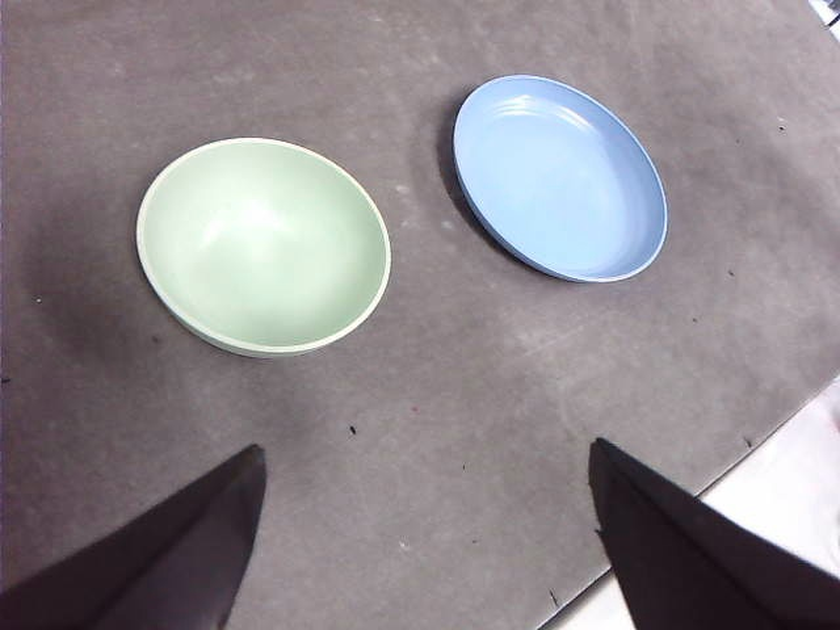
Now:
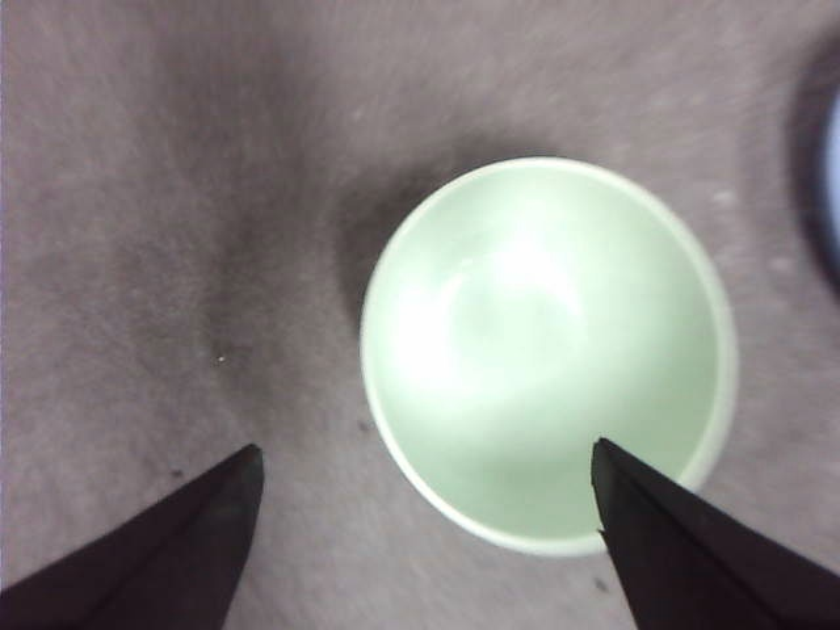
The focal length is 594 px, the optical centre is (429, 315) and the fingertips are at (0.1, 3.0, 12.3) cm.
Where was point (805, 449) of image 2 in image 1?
[481, 331]
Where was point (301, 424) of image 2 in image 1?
[105, 341]
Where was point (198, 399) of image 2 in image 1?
[20, 328]
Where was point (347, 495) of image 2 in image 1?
[146, 385]
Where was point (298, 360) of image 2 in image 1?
[100, 298]
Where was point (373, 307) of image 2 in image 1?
[143, 239]
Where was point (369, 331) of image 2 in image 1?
[145, 254]
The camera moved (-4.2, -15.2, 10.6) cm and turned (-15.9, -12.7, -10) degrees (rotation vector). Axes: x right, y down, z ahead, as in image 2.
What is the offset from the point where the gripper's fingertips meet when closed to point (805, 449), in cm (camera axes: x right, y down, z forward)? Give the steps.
In image 1: (481, 331)
Lens distortion: small
With the camera's turn undone = (481, 331) rotated by (15.9, 12.7, 10) degrees = (634, 182)
Disparity in y = 182 - 449 = -267 px
Pixels from centre = 182 - 315 = -133 px
Depth = (focal length * move down - pixels from centre * move ahead) / disparity = (594 * (-15.2) - (-133) * 10.6) / (-267) = (-9028.8 - (-1409.8)) / (-267) = -7619 / (-267) = 28.5 cm
Right of the camera = (x - centre x) * depth / focal length = (805 - 429) * 28.5 / 594 = 18.0 cm
Down from the camera = (y - centre y) * depth / focal length = (449 - 315) * 28.5 / 594 = 6.4 cm
From the fingertips = (right, down, depth) - fingertips = (18.0, 6.4, 28.5) - (0.1, 3.0, 12.3) = (17.9, 3.4, 16.2) cm
If I closed now, would that point be between the fingertips? no
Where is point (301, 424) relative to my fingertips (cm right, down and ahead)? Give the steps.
In image 1: (105, 341)
Lens distortion: small
With the camera's turn undone = (105, 341) rotated by (15.9, 12.7, 10) degrees = (266, 135)
Disparity in y = 135 - 424 = -289 px
Pixels from centre = 135 - 315 = -180 px
Depth = (focal length * move down - pixels from centre * move ahead) / disparity = (594 * (-15.2) - (-180) * 10.6) / (-289) = (-9028.8 - (-1908)) / (-289) = -7120.8 / (-289) = 24.6 cm
Right of the camera = (x - centre x) * depth / focal length = (301 - 429) * 24.6 / 594 = -5.3 cm
Down from the camera = (y - centre y) * depth / focal length = (424 - 315) * 24.6 / 594 = 4.5 cm
From the fingertips = (right, down, depth) - fingertips = (-5.3, 4.5, 24.6) - (0.1, 3.0, 12.3) = (-5.4, 1.5, 12.3) cm
If I closed now, would that point be between the fingertips? no
